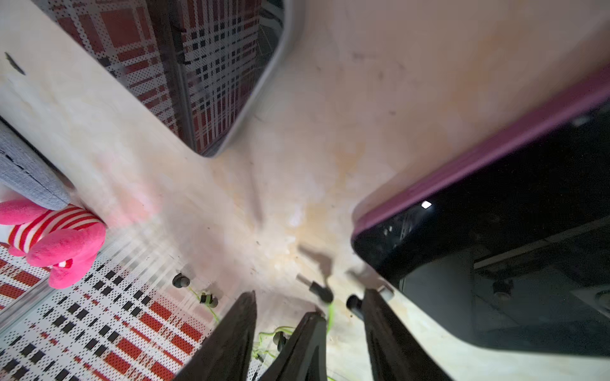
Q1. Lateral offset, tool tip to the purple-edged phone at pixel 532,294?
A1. right by 75 mm

